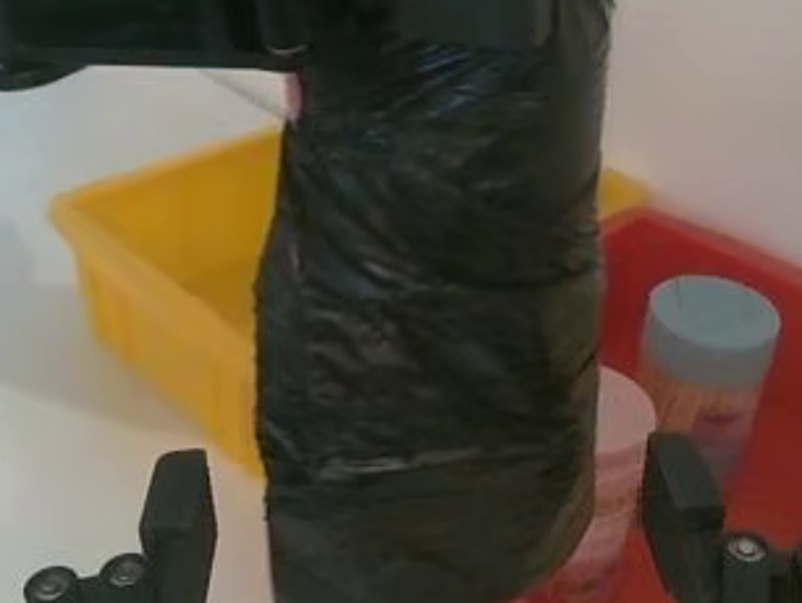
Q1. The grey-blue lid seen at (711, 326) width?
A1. 1.8 in

